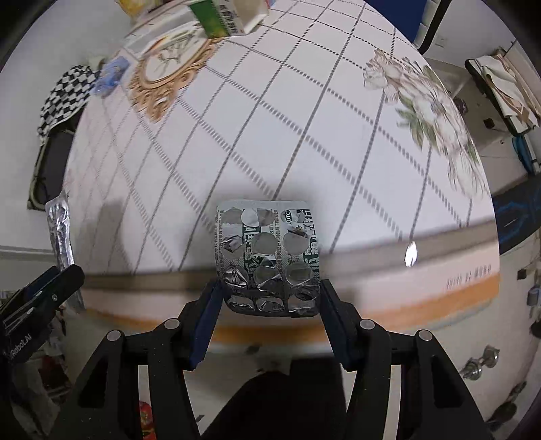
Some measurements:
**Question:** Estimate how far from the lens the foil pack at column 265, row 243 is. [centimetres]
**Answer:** 10.7 centimetres

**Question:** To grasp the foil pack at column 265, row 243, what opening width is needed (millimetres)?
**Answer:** 54 millimetres

